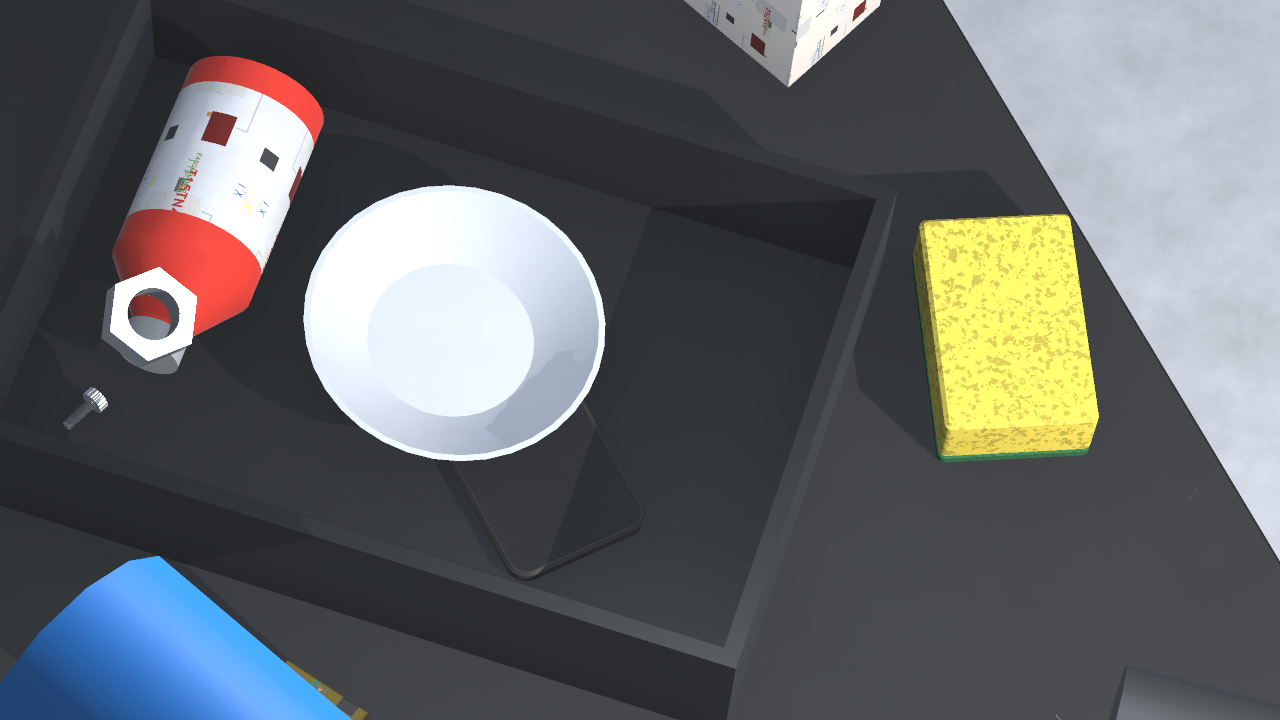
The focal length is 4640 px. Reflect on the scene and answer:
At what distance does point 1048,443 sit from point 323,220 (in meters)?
0.37

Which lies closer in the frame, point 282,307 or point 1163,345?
point 282,307

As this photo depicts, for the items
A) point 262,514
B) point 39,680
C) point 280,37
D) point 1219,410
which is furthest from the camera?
point 1219,410

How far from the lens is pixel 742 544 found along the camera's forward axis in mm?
2175

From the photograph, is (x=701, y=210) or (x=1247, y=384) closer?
(x=701, y=210)

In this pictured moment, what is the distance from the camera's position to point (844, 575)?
217.3cm

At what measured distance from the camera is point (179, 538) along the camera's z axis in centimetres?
213.4

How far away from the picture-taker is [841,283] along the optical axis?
224.2 centimetres

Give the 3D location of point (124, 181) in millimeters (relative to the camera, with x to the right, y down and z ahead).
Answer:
(-250, -86, 2246)

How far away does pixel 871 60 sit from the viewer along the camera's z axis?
7.559 ft

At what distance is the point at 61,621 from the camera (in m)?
1.41

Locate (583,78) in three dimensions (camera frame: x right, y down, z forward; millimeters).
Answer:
(-28, -139, 2290)

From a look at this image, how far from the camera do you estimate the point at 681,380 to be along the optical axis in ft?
7.26

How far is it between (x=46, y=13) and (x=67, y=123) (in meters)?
0.13

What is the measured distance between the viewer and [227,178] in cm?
217.2

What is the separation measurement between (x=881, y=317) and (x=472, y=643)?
26.7cm

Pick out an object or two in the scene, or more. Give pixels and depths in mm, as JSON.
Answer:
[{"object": "nut", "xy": [174, 304], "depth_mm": 2141}, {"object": "bolt", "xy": [90, 404], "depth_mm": 2181}]

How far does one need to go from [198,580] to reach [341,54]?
265mm
